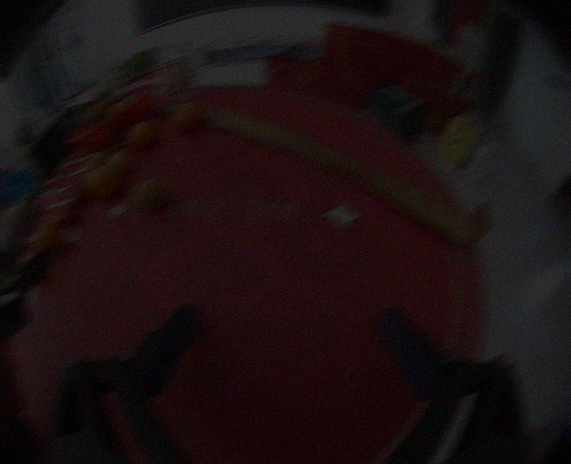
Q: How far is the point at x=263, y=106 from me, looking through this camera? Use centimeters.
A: 24.5 cm.
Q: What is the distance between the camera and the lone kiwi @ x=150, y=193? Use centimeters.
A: 13.5 cm.
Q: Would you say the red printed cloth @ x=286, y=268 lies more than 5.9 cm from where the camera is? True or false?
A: True.
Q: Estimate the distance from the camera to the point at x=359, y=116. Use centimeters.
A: 23.4 cm.
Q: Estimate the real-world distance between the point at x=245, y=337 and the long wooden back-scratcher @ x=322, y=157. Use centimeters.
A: 14.5 cm.
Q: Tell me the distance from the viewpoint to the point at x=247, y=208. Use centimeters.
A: 15.0 cm.
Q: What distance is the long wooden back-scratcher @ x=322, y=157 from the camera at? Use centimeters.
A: 17.0 cm.
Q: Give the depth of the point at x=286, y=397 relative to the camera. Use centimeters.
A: 8.9 cm.
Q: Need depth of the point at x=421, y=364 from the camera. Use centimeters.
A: 6.3 cm.
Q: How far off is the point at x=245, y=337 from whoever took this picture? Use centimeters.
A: 10.5 cm.
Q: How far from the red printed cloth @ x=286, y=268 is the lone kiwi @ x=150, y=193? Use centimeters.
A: 11.0 cm.
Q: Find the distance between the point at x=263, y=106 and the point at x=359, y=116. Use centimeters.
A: 12.4 cm.
